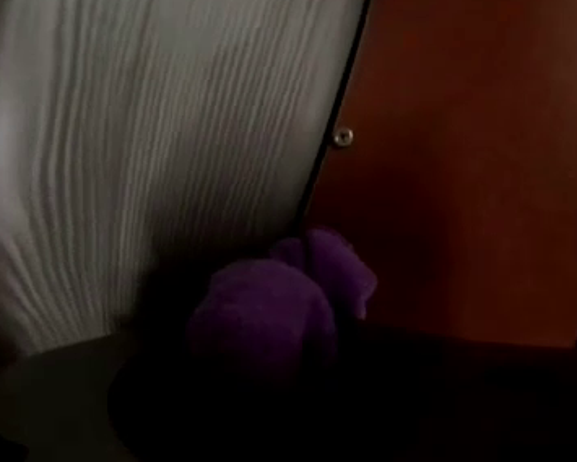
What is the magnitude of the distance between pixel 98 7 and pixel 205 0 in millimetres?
29

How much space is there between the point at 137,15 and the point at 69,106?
0.090 ft

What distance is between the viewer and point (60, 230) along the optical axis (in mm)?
62

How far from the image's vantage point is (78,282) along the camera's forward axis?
0.077 metres

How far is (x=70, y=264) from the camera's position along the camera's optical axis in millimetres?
73

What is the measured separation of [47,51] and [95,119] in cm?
2.0

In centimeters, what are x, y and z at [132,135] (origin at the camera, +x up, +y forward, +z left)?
(2.3, 5.1, 3.9)

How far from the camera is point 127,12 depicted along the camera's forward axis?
34mm

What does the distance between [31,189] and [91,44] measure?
1.51 inches

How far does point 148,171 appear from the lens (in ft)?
0.194

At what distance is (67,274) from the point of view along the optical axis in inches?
2.85

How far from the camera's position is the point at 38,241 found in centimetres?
5.3

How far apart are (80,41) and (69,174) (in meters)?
0.034

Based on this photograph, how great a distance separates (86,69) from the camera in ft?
0.117

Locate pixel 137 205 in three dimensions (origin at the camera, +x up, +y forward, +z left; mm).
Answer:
(6, 62, 43)

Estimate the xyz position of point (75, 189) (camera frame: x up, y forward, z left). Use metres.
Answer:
(0.009, 0.053, 0.060)

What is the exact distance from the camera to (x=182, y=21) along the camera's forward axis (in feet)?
0.152
